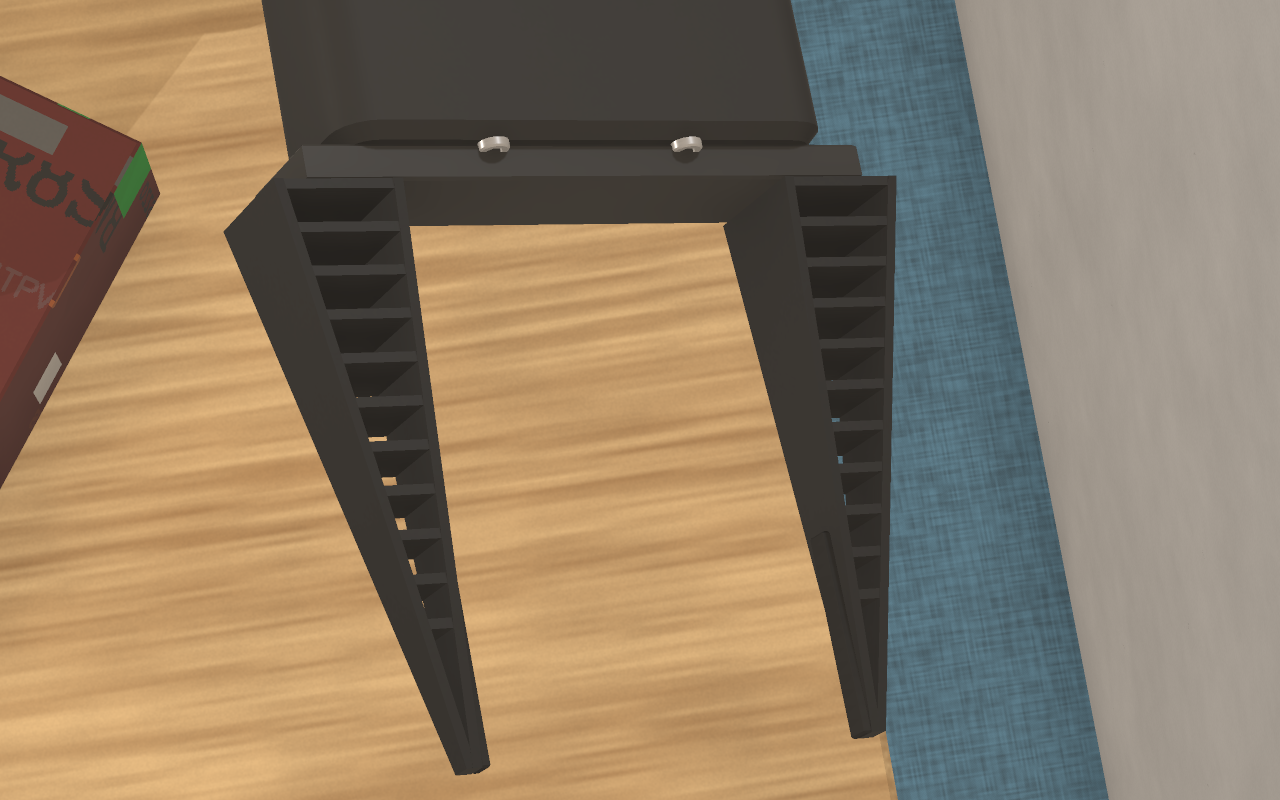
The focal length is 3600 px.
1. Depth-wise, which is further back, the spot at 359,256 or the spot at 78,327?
the spot at 78,327
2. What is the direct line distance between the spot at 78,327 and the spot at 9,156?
1.9 in
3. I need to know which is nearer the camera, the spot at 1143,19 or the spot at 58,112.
the spot at 58,112
